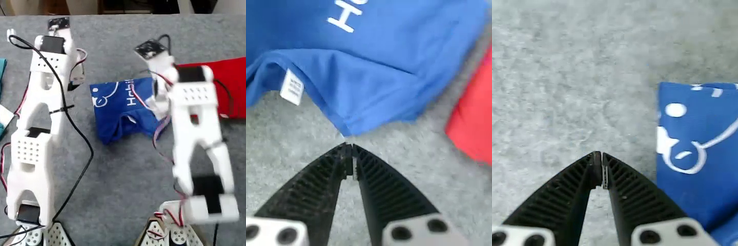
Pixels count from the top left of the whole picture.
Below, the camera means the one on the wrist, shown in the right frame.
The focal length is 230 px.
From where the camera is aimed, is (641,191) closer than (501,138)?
Yes

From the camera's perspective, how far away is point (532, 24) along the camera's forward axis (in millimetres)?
161

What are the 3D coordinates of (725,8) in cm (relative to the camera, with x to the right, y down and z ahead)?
(7.9, -8.1, 16.7)

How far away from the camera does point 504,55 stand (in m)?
0.166

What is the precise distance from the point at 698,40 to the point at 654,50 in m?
0.033

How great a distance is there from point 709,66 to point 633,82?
58mm

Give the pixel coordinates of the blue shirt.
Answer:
(718, 148)

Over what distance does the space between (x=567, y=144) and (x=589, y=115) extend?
0.101 feet

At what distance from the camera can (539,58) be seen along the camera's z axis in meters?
0.168

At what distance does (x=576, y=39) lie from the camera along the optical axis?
166 millimetres

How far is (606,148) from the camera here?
193 mm

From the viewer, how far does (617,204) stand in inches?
3.63

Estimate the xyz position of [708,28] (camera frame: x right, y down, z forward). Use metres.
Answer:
(0.067, -0.068, 0.170)

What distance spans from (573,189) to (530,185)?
0.115m

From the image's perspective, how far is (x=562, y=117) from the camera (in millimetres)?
182

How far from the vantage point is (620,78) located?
0.176 m
